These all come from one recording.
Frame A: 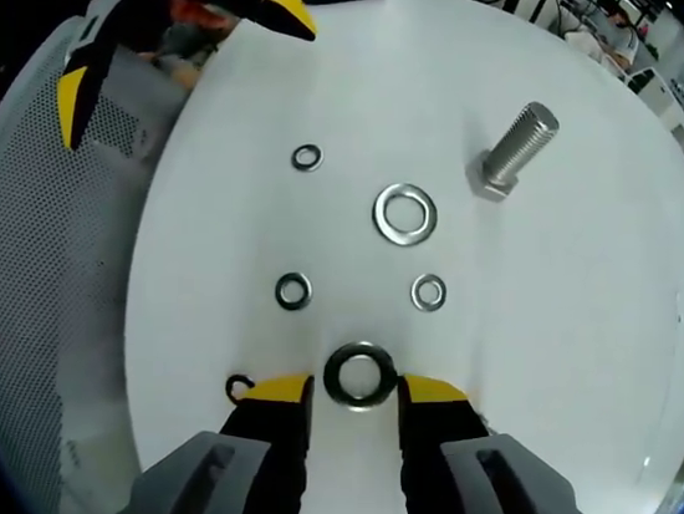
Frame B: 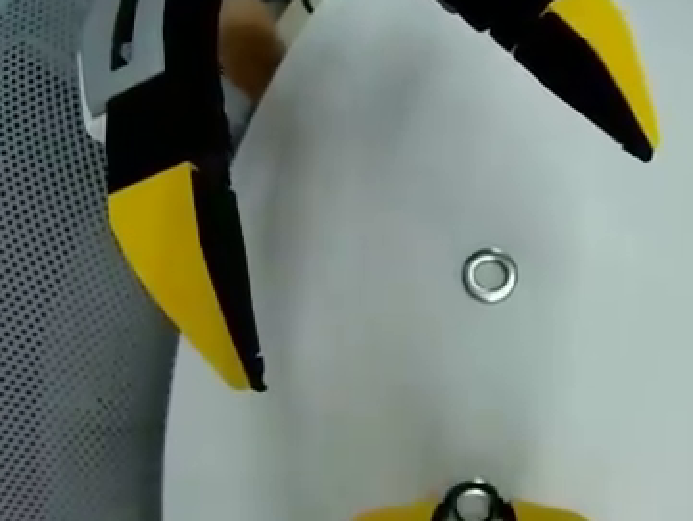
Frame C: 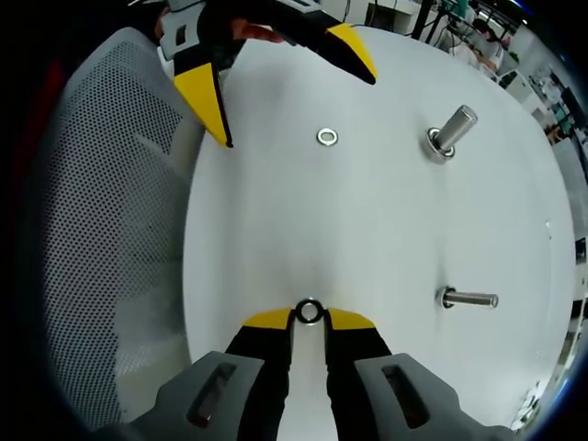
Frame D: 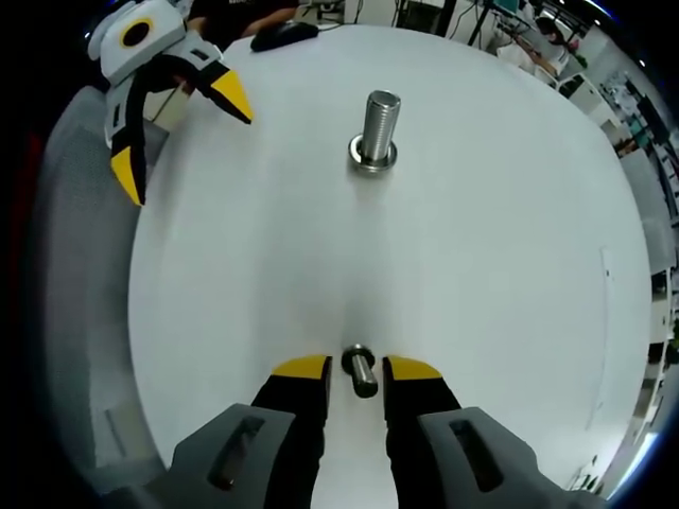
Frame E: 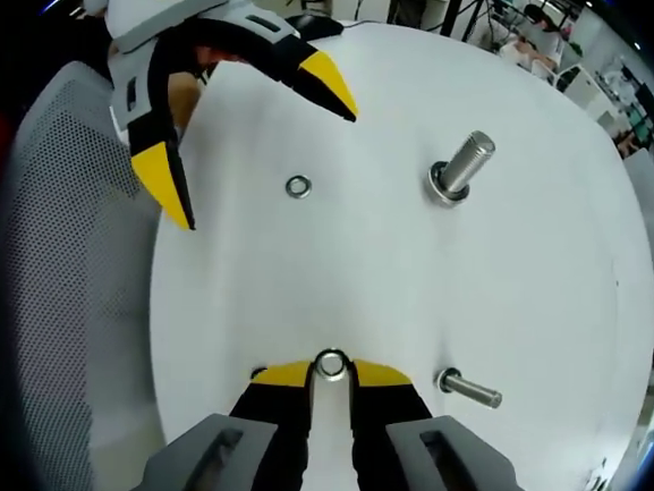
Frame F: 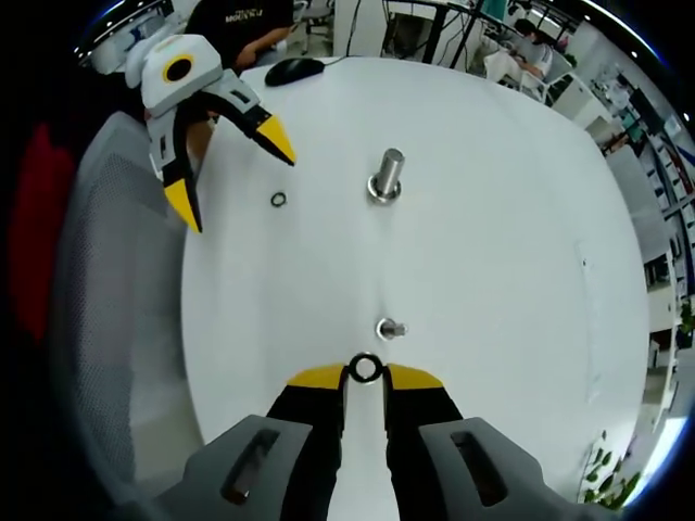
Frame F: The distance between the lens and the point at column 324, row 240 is 22.6 cm.
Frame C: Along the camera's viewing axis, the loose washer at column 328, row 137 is 15.8 cm out.
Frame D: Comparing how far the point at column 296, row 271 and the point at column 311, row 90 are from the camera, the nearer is the point at column 296, row 271.
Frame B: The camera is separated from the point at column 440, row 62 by 18.2 cm.
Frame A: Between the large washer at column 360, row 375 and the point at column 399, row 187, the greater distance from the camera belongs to the point at column 399, row 187.
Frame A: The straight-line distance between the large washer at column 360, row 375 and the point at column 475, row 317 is 6.8 cm.
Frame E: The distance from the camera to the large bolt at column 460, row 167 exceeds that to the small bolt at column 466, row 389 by 3.2 cm.
